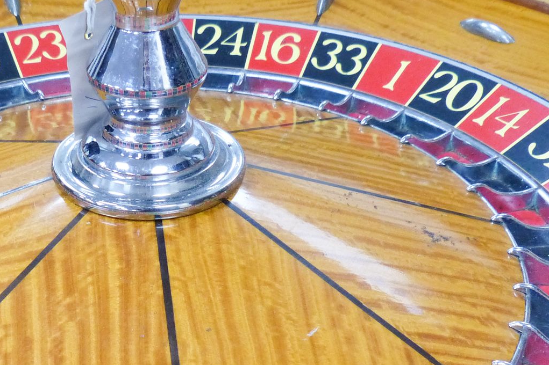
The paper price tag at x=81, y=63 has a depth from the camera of 83.3 cm.
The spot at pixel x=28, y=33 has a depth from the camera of 97.0 cm.
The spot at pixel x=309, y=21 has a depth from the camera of 96.1 cm.
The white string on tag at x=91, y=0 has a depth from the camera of 82.1 cm.
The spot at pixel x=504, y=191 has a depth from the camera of 83.7 cm.
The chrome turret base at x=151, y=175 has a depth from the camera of 80.6 cm.
